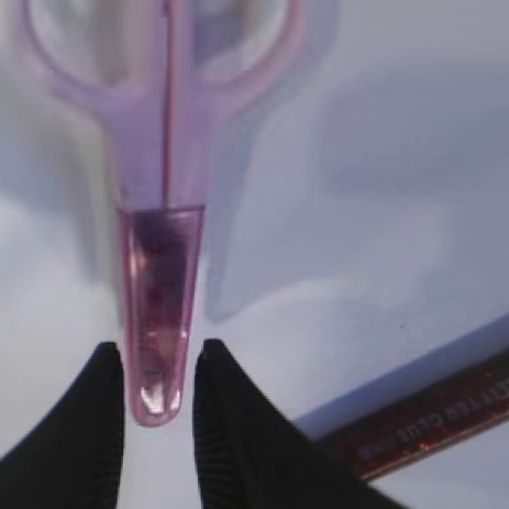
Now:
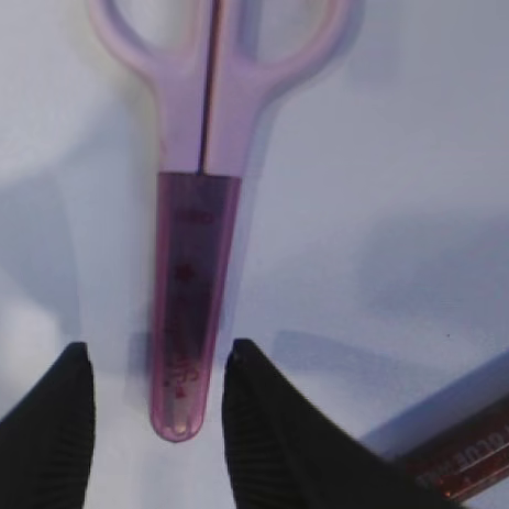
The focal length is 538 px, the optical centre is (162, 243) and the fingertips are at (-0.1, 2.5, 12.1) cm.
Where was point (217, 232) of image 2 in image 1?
[184, 256]
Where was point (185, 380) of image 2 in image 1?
[160, 372]
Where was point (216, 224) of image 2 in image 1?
[182, 250]
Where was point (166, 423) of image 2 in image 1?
[143, 409]
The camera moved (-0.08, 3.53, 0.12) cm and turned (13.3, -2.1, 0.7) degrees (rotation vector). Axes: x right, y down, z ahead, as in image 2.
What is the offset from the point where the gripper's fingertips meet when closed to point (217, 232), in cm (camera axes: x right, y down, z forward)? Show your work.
In image 1: (184, 256)
Lens distortion: small
Corrected for the turn = (184, 256) rotated by (-13.3, 2.1, -0.7) degrees = (206, 384)
Disparity in y = 384 − 232 = 152 px
Pixels from centre = 384 − 243 = 141 px
Depth = (focal length × move down − pixels from centre × move ahead) / disparity = (538 × 3.53 − 141 × 0.12) / 152 = (1899.14 − 16.92) / 152 = 1882.22 / 152 = 12.4 cm
Right of the camera = (x − centre x) × depth / focal length = (217 − 162) × 12.4 / 538 = 1.3 cm
Down from the camera = (y − centre y) × depth / focal length = (232 − 243) × 12.4 / 538 = -0.3 cm
Offset = (right, down, depth) − fingertips = (1.3, -0.3, 12.4) − (-0.1, 2.5, 12.1) = (1.4, -2.8, 0.3) cm
Is that point where the fingertips would close? no
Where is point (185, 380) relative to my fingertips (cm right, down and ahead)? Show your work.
In image 1: (160, 372)
Lens distortion: small
Corrected for the turn = (160, 372) rotated by (-13.3, 2.1, -0.7) degrees = (183, 515)
Disparity in y = 515 − 380 = 135 px
Pixels from centre = 515 − 243 = 272 px
Depth = (focal length × move down − pixels from centre × move ahead) / disparity = (538 × 3.53 − 272 × 0.12) / 135 = (1899.14 − 32.64) / 135 = 1866.5 / 135 = 13.8 cm
Right of the camera = (x − centre x) × depth / focal length = (185 − 162) × 13.8 / 538 = 0.6 cm
Down from the camera = (y − centre y) × depth / focal length = (380 − 243) × 13.8 / 538 = 3.5 cm
Offset = (right, down, depth) − fingertips = (0.6, 3.5, 13.8) − (-0.1, 2.5, 12.1) = (0.7, 1.0, 1.7) cm
Is that point where the fingertips would close? maybe
